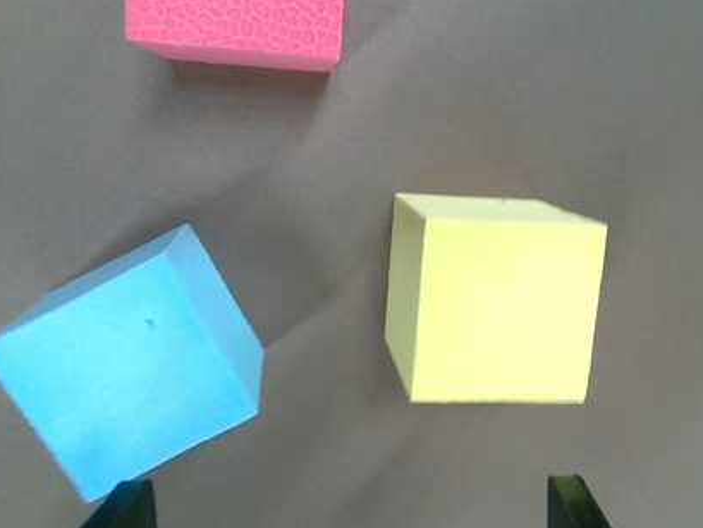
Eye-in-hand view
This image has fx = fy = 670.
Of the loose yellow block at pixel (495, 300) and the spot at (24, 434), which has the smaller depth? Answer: the loose yellow block at pixel (495, 300)
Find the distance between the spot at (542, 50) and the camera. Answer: approx. 252 mm
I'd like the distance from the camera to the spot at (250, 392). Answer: approx. 219 mm
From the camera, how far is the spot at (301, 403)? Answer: approx. 277 mm
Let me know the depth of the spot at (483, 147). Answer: approx. 259 mm
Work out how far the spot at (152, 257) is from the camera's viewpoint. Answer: approx. 209 mm
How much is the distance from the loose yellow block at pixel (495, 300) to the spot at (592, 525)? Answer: approx. 95 mm
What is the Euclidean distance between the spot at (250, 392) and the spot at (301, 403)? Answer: approx. 62 mm
